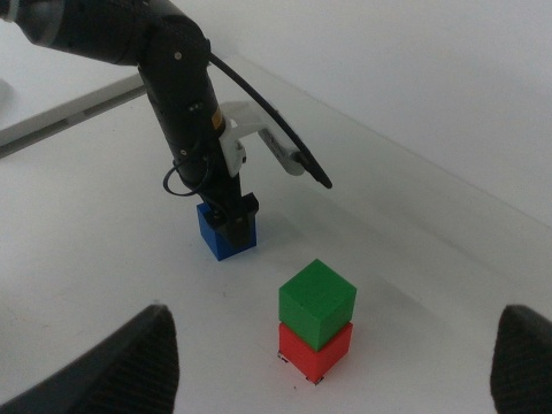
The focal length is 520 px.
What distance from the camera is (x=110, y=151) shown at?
2.418 ft

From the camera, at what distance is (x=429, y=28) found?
0.619 meters

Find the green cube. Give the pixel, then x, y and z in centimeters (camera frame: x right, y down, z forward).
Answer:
[316, 300], at (3.5, 8.0, 44.5)

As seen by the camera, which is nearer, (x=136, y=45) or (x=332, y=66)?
(x=136, y=45)

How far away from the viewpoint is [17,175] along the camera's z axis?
27.67 inches

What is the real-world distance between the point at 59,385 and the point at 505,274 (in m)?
0.598

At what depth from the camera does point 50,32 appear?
13.87 inches

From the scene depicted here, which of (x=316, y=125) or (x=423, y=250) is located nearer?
(x=423, y=250)

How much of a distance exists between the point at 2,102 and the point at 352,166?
0.530 metres

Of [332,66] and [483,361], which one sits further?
[332,66]

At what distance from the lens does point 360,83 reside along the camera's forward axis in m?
0.756

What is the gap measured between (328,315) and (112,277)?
10.62 inches

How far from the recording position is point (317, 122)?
2.573 feet

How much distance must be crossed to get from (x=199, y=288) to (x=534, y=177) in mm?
415

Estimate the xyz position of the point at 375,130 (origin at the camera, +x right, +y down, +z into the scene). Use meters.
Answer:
(0.150, -0.116, 0.778)

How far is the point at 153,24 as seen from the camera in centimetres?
38.3

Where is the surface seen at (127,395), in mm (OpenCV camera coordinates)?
(-26, 32, 92)

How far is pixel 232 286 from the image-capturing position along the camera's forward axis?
1.898 ft
